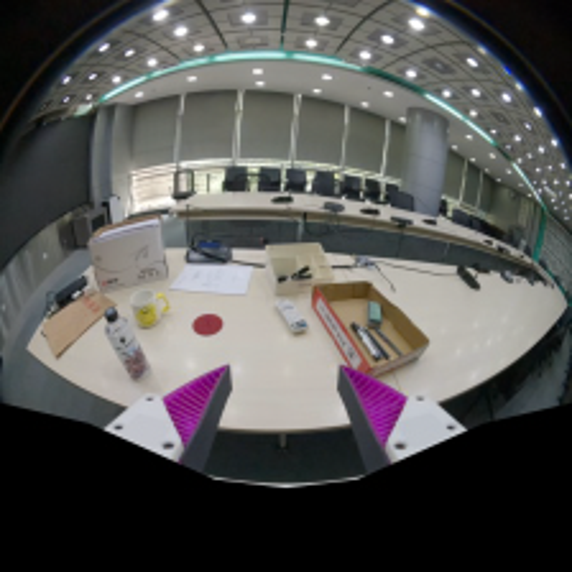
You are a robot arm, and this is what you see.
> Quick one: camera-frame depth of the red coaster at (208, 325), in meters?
0.607
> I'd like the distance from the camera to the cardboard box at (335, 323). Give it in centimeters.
58.5
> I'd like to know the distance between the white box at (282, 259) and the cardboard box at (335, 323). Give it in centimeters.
33.6
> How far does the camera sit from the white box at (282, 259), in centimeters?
81.3
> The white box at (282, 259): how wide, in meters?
0.214
